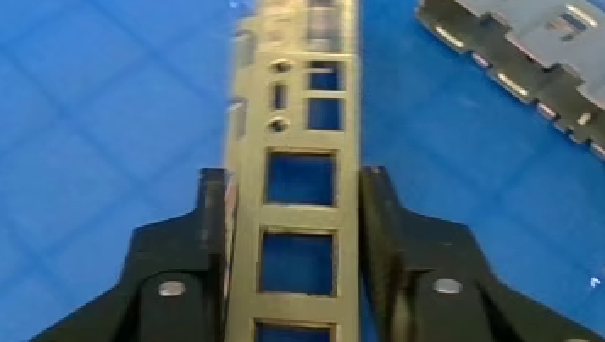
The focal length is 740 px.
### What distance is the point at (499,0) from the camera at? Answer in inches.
8.3 in

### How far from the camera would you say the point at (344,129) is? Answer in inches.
7.0 in

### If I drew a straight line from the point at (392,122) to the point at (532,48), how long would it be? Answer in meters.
0.041 m

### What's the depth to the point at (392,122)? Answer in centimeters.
20.5 cm

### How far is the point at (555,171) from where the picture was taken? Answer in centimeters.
19.8 cm

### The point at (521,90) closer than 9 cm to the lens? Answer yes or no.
no

